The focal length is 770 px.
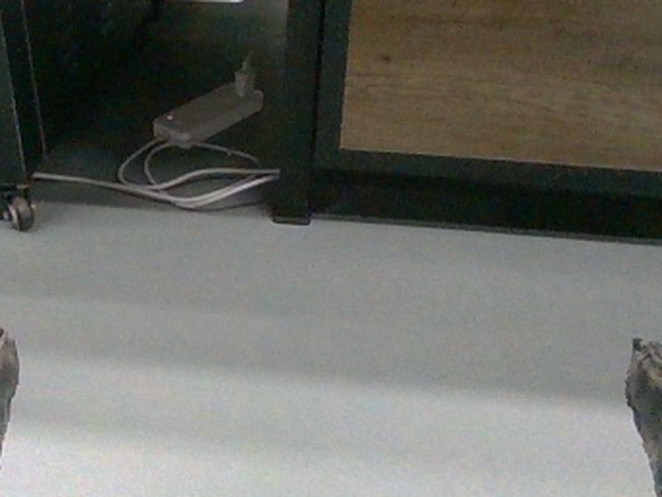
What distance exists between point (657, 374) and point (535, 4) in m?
0.884

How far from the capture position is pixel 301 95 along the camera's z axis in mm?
960

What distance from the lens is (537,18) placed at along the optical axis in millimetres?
918

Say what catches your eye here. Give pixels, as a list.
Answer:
- floor (314, 287)

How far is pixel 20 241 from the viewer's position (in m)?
0.982

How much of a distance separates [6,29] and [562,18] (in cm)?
67.0

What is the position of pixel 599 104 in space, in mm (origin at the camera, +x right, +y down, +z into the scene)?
(333, -180, 985)

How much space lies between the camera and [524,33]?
0.929 m

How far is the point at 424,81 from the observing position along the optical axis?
96.5 centimetres

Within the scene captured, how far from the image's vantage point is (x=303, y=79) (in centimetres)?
94.8

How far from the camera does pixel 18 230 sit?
0.991m

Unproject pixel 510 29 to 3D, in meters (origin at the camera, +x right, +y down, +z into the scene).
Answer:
(0.213, -0.262, 0.926)

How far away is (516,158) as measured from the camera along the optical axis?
3.382ft
